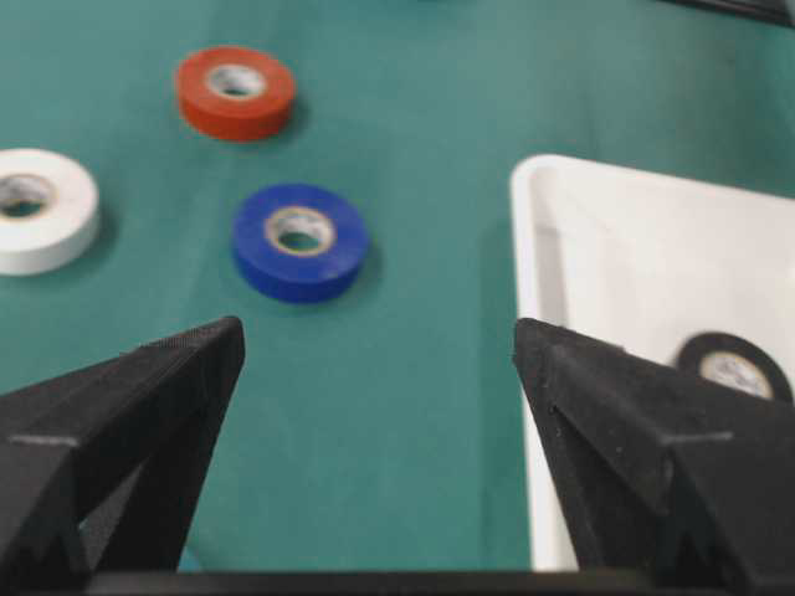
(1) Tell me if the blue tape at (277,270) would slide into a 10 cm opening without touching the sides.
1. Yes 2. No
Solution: 1
